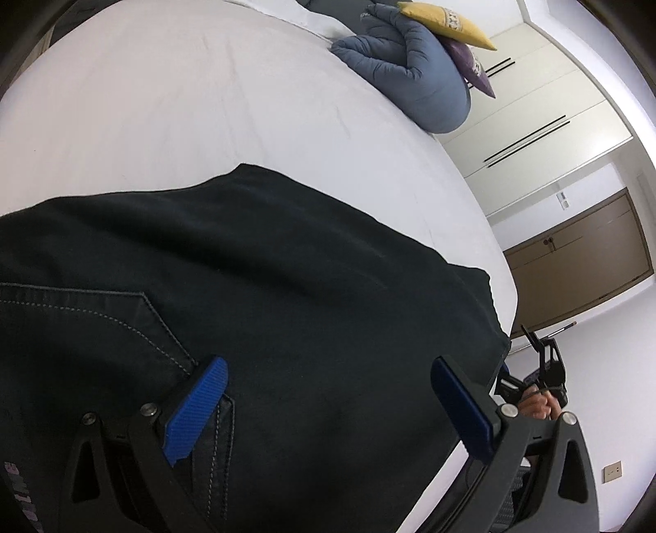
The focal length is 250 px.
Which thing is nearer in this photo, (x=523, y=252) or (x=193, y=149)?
(x=193, y=149)

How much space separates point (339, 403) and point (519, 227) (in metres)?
2.356

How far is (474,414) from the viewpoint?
6.5cm

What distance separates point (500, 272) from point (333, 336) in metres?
0.917

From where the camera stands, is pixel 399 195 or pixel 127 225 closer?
pixel 127 225

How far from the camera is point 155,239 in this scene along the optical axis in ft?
0.356

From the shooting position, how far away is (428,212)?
0.460 metres

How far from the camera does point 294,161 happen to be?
238 millimetres

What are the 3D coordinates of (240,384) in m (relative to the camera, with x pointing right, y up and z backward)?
(-0.043, -0.054, -0.116)

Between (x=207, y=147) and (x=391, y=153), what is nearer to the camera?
(x=207, y=147)

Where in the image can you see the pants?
[286,287]

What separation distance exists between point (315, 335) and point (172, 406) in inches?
3.96

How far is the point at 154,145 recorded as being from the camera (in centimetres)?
13.8

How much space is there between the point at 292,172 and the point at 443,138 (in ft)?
7.028

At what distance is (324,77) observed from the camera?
44.1cm

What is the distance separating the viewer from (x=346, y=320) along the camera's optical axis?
0.171m

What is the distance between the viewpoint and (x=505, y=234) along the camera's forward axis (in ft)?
5.824

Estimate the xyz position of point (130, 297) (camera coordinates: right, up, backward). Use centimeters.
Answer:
(-9.4, -0.8, -9.4)
